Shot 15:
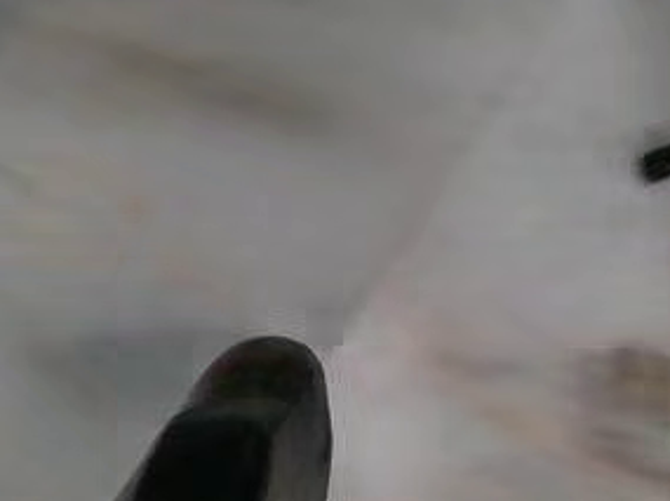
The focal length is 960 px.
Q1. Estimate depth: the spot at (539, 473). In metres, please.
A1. 0.649 m

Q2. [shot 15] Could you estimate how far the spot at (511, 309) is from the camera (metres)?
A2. 0.678 m

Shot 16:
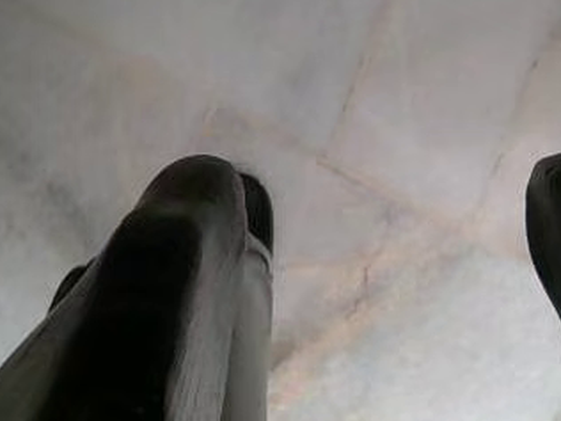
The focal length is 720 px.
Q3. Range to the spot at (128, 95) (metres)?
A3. 0.628 m

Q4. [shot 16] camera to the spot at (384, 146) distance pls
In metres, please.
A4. 0.637 m

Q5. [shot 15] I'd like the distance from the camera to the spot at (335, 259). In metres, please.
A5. 0.688 m

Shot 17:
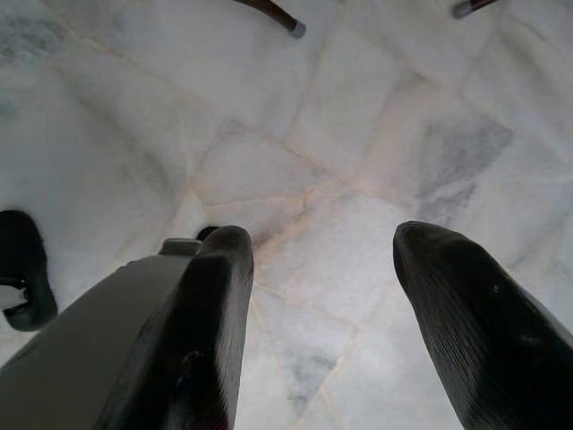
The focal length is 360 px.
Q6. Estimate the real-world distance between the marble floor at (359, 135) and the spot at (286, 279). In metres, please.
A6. 0.296 m

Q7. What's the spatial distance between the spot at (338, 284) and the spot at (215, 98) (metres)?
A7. 0.398 m

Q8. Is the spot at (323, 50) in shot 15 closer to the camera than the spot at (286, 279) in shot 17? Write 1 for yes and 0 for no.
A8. 0

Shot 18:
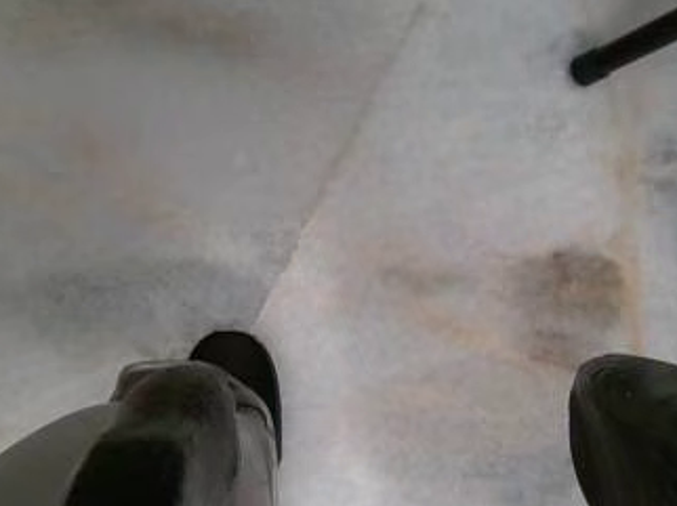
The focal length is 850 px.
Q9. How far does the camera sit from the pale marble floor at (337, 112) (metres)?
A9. 0.642 m

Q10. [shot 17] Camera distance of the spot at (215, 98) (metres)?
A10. 0.633 m

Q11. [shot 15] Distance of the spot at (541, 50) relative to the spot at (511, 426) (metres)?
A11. 0.312 m

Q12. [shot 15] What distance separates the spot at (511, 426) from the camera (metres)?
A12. 0.656 m

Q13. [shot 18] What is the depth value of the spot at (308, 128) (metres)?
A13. 0.639 m

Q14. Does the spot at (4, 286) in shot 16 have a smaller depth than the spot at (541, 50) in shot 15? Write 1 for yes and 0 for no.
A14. 1

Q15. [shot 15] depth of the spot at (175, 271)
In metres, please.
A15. 0.682 m

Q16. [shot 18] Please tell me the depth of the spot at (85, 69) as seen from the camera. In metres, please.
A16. 0.627 m

